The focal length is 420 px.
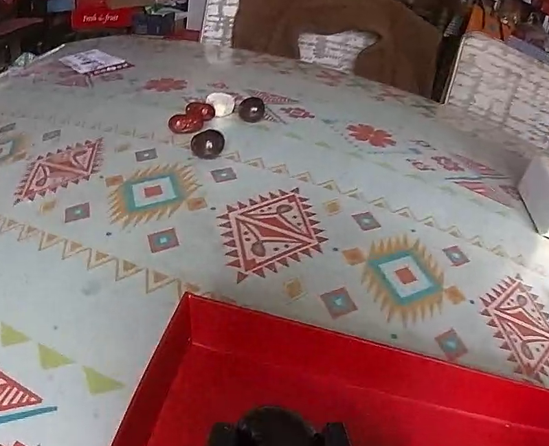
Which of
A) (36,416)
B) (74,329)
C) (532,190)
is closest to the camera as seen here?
(36,416)

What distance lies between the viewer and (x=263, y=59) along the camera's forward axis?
0.624m

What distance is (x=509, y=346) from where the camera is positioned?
0.751ft

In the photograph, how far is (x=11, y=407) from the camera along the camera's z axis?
6.13 inches

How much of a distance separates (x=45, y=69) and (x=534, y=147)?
29.15 inches

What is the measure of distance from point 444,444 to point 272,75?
1.641 feet

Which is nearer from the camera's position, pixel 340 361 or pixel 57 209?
pixel 340 361

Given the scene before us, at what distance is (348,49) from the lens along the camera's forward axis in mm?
787

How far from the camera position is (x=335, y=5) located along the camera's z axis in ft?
2.484

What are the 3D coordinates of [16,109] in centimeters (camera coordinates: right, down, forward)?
(-29.4, -15.0, 41.7)

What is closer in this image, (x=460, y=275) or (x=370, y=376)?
(x=370, y=376)

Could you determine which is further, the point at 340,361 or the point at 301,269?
the point at 301,269

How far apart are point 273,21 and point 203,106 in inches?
19.68

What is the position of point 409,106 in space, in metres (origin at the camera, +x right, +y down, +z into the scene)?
(0.181, -0.167, 0.550)

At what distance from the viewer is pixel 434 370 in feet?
0.561

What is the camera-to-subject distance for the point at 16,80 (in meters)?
0.506

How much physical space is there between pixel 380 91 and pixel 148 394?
1.779 ft

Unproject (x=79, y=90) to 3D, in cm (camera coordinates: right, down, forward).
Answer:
(-23.3, -17.4, 46.4)

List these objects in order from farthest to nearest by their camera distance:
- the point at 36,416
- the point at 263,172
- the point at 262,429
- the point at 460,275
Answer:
the point at 263,172 → the point at 460,275 → the point at 36,416 → the point at 262,429

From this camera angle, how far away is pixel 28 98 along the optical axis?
1.462 ft

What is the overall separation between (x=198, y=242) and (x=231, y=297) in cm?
4.9

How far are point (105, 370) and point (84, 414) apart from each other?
2.5cm

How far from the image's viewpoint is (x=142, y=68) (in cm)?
53.9
